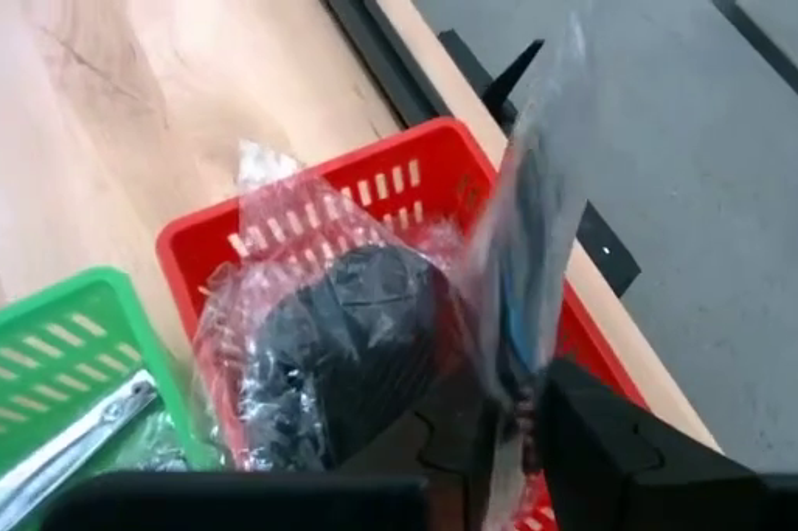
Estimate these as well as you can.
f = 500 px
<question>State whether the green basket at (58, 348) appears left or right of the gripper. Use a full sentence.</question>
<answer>To bring the tool in line with the green basket at (58, 348), nudge it left.</answer>
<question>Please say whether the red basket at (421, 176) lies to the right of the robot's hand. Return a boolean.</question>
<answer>False</answer>
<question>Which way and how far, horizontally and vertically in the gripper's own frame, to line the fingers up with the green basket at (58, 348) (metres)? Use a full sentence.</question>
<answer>The sideways and vertical offset from the gripper's axis to the green basket at (58, 348) is 0.145 m left and 0.022 m down.</answer>
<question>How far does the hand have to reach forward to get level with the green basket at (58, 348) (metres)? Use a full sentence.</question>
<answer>In the gripper's forward direction, the gap from the tips to the green basket at (58, 348) measures 0.049 m.</answer>
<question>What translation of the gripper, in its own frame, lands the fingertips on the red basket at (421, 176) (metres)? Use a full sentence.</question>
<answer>In the end effector's frame, the offset from the fingertips to the red basket at (421, 176) is 0.028 m left, 0.025 m up and 0.102 m forward.</answer>
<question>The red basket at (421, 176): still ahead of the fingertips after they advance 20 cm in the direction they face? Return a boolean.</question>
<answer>False</answer>
